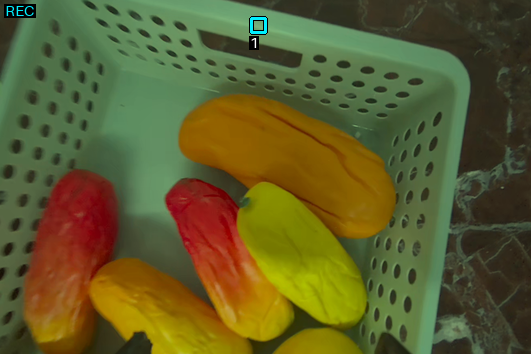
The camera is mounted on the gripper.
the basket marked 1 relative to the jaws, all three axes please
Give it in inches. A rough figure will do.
Roughly 0 inches left, 4 inches up and 5 inches forward.

